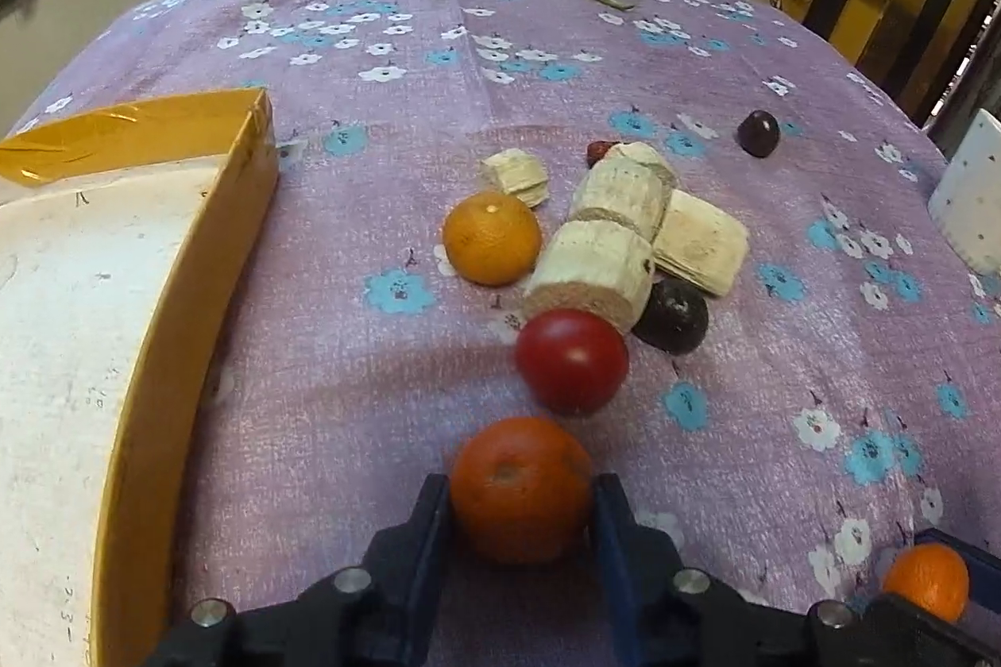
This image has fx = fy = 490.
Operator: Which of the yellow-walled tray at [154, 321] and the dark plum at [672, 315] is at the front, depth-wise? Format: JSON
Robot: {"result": "yellow-walled tray"}
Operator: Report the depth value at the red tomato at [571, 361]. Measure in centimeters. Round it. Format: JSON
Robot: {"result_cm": 13}
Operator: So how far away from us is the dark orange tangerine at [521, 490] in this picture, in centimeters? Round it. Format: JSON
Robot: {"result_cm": 10}
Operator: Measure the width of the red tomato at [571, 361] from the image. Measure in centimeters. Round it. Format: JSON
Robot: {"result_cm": 3}
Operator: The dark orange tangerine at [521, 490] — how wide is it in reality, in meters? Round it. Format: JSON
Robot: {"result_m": 0.03}
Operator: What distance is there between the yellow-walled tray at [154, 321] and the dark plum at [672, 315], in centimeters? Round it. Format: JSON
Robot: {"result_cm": 15}
